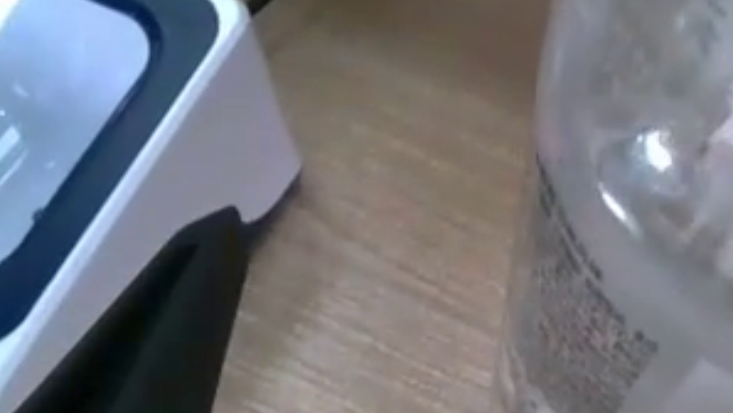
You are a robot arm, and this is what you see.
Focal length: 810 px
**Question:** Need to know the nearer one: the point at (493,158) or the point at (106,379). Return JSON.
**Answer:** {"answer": "point at (106,379)"}

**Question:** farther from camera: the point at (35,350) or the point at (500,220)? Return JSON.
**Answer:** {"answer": "point at (500,220)"}

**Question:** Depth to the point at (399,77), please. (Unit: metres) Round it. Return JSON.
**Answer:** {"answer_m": 0.27}

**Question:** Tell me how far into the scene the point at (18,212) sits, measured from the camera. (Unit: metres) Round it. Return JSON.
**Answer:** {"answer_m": 0.18}

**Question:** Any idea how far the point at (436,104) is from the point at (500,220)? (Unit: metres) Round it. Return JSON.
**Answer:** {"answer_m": 0.05}

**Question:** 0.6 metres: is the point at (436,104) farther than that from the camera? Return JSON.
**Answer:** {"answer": false}

